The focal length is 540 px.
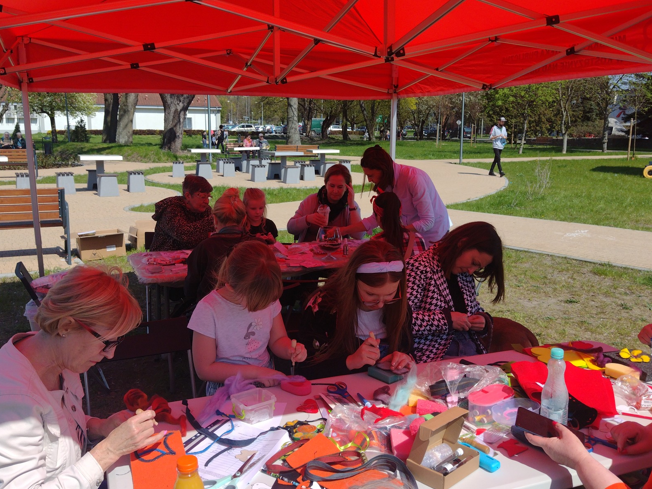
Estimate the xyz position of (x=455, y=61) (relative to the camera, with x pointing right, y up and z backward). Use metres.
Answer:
(1.17, 1.66, -4.86)

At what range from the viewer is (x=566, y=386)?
7.53ft

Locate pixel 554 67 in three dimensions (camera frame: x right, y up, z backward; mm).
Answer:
(2067, 1605, -4897)

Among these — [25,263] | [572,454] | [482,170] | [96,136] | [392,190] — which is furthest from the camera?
[96,136]

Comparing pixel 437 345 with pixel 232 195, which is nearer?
pixel 437 345

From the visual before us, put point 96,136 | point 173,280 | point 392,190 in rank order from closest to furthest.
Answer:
point 173,280 < point 392,190 < point 96,136

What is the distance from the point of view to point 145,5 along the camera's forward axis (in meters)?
2.64

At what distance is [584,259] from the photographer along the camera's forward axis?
822 centimetres

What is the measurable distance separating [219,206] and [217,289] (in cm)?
177

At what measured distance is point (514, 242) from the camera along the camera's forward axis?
933 cm

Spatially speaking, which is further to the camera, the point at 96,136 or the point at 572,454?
the point at 96,136

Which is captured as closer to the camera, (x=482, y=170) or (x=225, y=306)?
(x=225, y=306)

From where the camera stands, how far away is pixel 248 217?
5291 mm

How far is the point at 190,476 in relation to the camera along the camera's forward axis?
4.94ft

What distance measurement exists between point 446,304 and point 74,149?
26.9m

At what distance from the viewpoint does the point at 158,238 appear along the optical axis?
17.5ft

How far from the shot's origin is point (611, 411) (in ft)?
7.19

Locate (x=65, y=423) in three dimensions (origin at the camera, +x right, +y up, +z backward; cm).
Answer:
(-87, -60, -177)

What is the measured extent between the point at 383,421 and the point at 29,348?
131cm

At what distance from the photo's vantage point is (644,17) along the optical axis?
3.70 metres

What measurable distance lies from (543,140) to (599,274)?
42.6 metres

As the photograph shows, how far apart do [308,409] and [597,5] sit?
12.0ft

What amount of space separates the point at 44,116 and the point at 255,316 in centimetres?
6664
